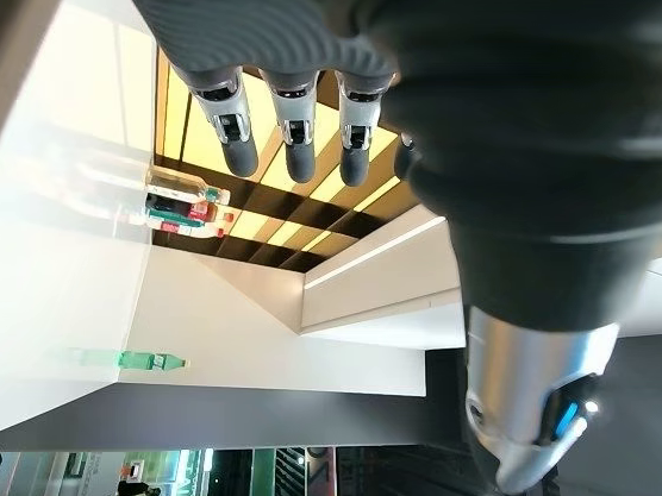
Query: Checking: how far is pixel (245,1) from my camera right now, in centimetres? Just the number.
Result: 7.4
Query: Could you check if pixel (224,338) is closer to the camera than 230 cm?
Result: yes
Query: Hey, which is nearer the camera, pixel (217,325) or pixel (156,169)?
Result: pixel (156,169)
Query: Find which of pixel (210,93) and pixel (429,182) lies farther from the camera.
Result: pixel (210,93)
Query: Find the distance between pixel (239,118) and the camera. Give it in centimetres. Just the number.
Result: 14.4
